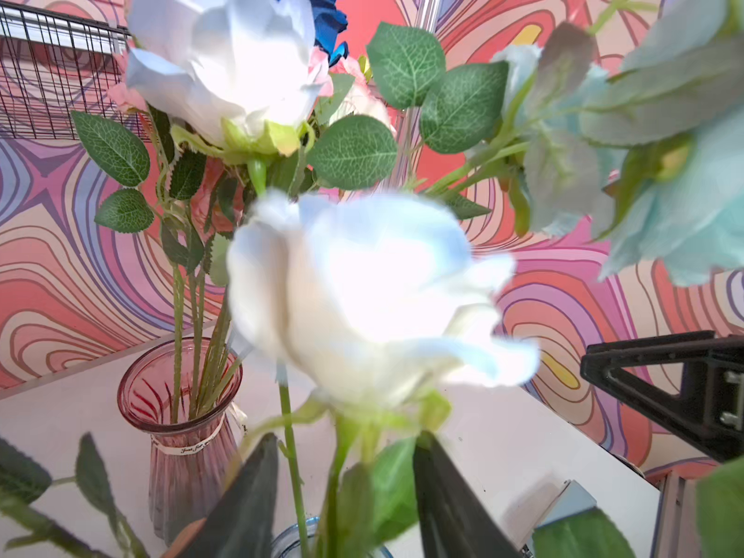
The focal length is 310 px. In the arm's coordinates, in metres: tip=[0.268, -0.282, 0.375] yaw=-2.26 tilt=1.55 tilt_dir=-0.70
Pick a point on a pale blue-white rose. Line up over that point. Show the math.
Pale blue-white rose: pixel (705, 222)
Spot straight below the gripper: (343, 458)
Gap right in the picture ≈ 0.070 m
Gap up in the picture ≈ 0.007 m
Picture right, in the arm's axes = (cos(yaw), sin(yaw)) = (cos(-2.26), sin(-2.26)) = (-0.636, -0.772)
Picture up, in the arm's axes = (-sin(yaw), cos(yaw)) = (0.772, -0.636)
Move = gap right × picture right + gap up × picture up = 0.070 × (-0.636, -0.772) + 0.007 × (0.772, -0.636) = (-0.039, -0.058) m
Goal = tip + move = (0.268, -0.282) + (-0.039, -0.058) = (0.229, -0.340) m
Distance to move = √((-0.039)² + (-0.058)²) = 0.070 m
Lined up to begin with (within 0.02 m)? 0.070 ≥ 0.02, so no
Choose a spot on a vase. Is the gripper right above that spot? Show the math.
Vase: pixel (193, 446)
Spot straight below the gripper: (343, 458)
Gap right in the picture ≈ -0.104 m
Gap up in the picture ≈ 0.124 m
Picture right, in the arm's axes = (cos(yaw), sin(yaw)) = (cos(-2.26), sin(-2.26)) = (-0.636, -0.772)
Picture up, in the arm's axes = (-sin(yaw), cos(yaw)) = (0.772, -0.636)
Move = gap right × picture right + gap up × picture up = -0.104 × (-0.636, -0.772) + 0.124 × (0.772, -0.636) = (0.162, 0.001) m
Goal = tip + move = (0.268, -0.282) + (0.162, 0.001) = (0.430, -0.281) m
Distance to move = √(0.162² + 0.001²) = 0.162 m
Lined up (within 0.02 m)? 0.162 ≥ 0.02, so no
